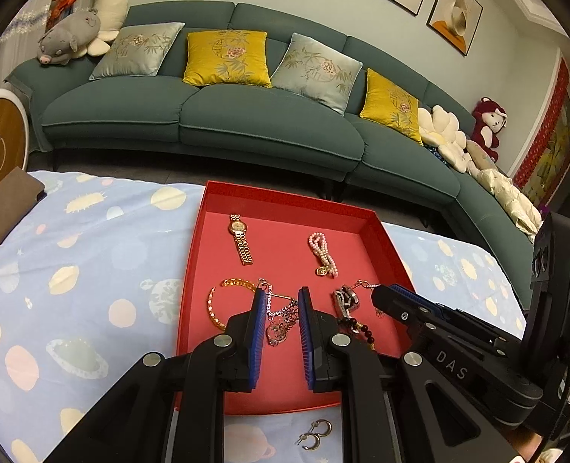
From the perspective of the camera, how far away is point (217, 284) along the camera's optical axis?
0.23 metres

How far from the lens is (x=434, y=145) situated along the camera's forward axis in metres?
1.14

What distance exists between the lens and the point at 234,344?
2.85 inches

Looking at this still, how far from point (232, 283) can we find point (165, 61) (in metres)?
1.24

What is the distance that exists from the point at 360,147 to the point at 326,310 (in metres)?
0.79

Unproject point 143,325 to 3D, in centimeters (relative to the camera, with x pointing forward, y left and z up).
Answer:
(17.1, 12.7, -8.4)

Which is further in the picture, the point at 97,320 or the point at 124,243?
the point at 124,243

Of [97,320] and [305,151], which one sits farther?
[305,151]

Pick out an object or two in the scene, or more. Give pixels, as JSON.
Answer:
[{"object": "tangled silver chain necklace", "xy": [281, 317]}, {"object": "planet-print cloth", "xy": [75, 287]}, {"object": "pearl bracelet", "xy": [322, 254]}]

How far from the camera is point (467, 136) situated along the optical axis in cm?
145.2

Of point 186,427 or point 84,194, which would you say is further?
point 84,194

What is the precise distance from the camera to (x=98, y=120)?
57.6cm

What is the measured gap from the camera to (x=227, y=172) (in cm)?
106.3

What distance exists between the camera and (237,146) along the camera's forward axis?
767mm

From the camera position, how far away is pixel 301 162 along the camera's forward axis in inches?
34.42

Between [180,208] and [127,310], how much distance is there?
0.496 feet

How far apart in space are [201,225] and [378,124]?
3.740 ft

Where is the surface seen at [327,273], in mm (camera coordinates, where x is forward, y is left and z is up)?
(283, -52, -51)
